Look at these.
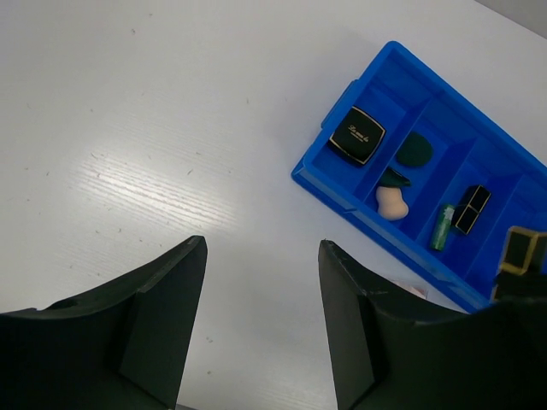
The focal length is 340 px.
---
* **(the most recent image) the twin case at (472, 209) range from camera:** 46.6 cm.
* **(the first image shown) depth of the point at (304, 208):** 44.8 cm.
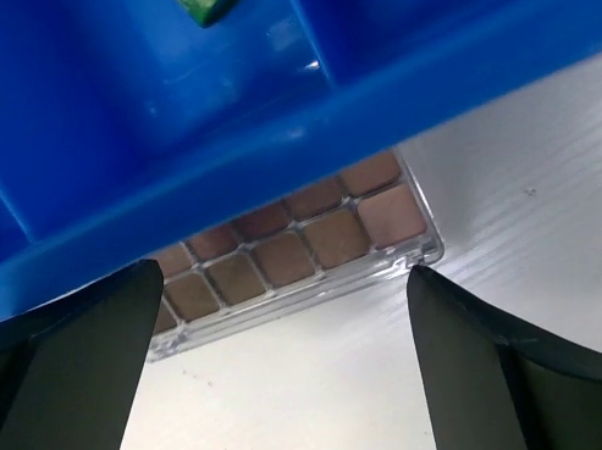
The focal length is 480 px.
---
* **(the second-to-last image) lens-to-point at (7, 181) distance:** 39.0 cm.
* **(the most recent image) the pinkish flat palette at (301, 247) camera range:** 17.1 cm.
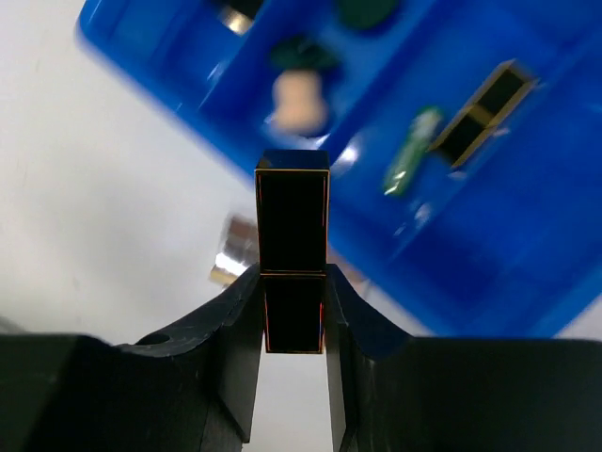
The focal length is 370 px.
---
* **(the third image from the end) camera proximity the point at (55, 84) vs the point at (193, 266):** The point at (193, 266).
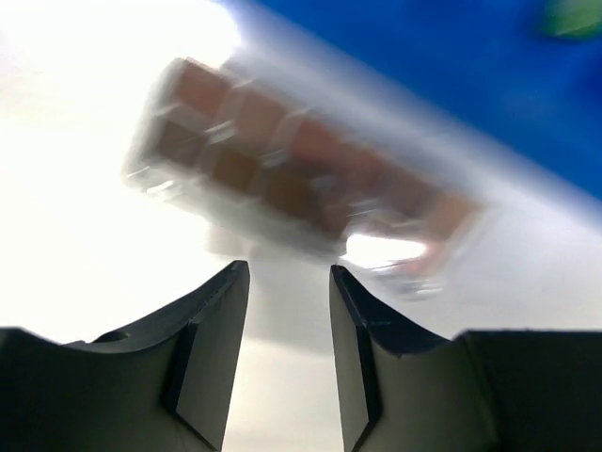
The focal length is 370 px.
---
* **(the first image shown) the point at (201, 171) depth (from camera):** 42.9 cm.
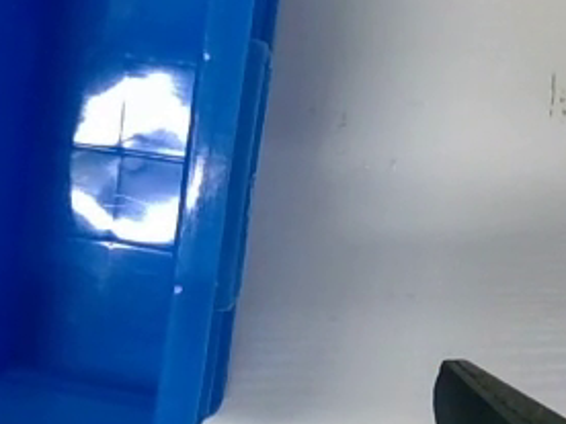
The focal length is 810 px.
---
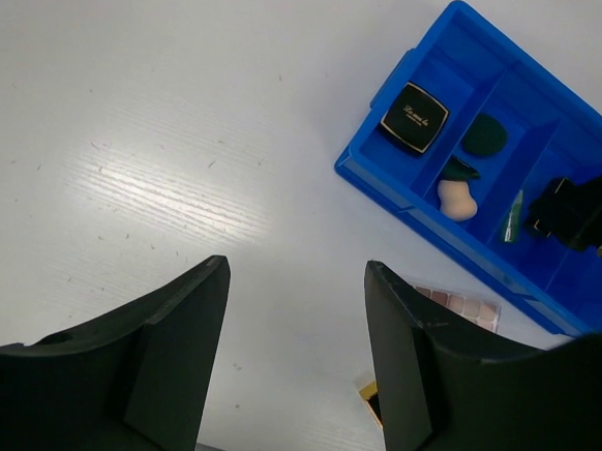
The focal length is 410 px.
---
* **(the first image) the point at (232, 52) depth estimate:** 44.7 cm.
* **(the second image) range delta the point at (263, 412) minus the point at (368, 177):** 5.3 cm.
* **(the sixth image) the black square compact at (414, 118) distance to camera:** 43.7 cm.
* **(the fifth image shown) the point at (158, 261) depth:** 29.4 cm.
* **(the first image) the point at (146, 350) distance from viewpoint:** 8.6 cm.
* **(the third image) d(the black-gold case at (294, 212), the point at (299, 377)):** 26.4 cm.
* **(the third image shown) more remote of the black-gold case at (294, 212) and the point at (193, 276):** The point at (193, 276).
